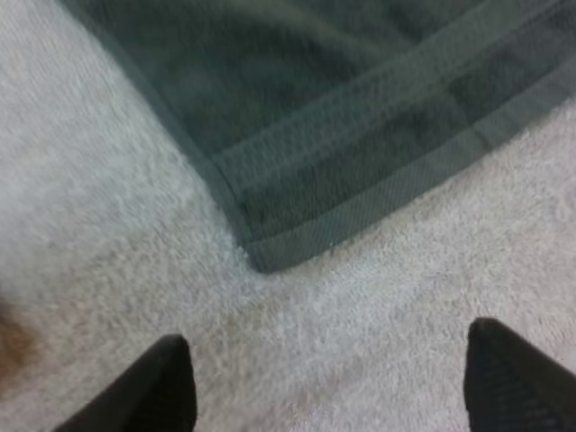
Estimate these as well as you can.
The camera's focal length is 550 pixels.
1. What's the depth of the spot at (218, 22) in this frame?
The spot at (218, 22) sits about 10.9 inches away.
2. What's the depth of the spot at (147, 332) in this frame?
The spot at (147, 332) sits about 9.8 inches away.
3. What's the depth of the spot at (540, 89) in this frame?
The spot at (540, 89) sits about 11.8 inches away.
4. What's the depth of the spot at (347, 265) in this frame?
The spot at (347, 265) sits about 10.6 inches away.
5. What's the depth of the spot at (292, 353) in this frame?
The spot at (292, 353) sits about 10.1 inches away.
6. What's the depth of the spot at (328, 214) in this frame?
The spot at (328, 214) sits about 10.7 inches away.
